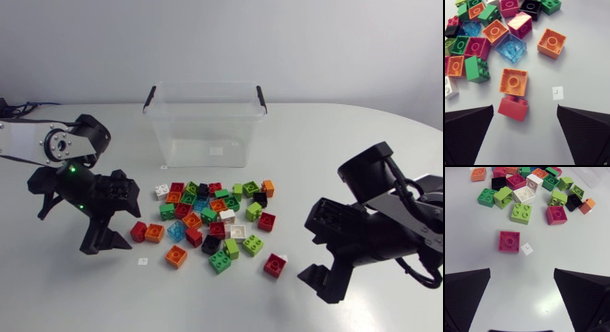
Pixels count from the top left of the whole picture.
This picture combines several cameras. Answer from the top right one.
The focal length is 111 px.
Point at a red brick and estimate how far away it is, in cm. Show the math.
Location: (513, 107)
Edge pixels: (500, 102), (526, 112)
Span in the image = sqrt((526 - 500)^2 + (112 - 102)^2) = 28 px
True span: about 3.2 cm
Distance = focal length * true span / span in the image = 111 * 3.2 / 28 = 12.7 cm
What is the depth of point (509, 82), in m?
0.137
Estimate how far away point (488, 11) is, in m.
0.147
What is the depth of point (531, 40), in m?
0.165
